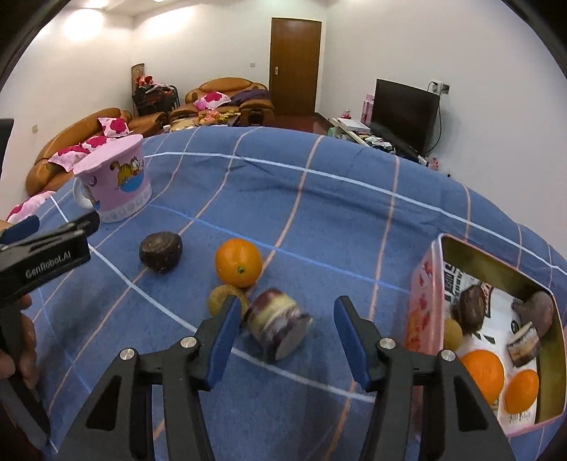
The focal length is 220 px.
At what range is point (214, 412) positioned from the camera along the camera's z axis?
9.4 centimetres

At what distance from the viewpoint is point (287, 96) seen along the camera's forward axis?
343.1 centimetres

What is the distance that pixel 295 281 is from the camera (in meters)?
0.167

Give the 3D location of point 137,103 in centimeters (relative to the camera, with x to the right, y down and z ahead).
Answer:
(-258.1, -246.0, 254.1)

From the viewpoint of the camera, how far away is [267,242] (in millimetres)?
193

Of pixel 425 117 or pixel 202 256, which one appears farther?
pixel 425 117

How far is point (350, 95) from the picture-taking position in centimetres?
231.5

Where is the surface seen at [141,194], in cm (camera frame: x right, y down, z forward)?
(-18.0, -6.2, 22.4)

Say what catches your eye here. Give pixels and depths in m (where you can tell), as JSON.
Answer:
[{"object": "blue checked bench cloth", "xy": [319, 199], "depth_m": 0.208}, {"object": "pink tin box", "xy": [425, 284], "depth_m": 0.131}, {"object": "orange", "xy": [238, 262], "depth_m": 0.140}, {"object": "small yellowish fruit", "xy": [222, 298]}, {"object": "dark brown wrinkled fruit", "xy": [160, 251], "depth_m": 0.149}]

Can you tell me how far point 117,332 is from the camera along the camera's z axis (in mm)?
118

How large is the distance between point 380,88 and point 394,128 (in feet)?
1.405

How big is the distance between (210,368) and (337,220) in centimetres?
17.1

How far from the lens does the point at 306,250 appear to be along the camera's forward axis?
18.8 centimetres

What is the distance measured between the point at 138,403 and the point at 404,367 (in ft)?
0.285

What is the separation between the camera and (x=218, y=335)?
7.7 centimetres

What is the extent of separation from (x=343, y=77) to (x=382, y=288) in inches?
132.58

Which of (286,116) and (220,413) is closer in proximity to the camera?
(220,413)

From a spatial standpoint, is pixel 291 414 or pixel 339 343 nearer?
pixel 291 414
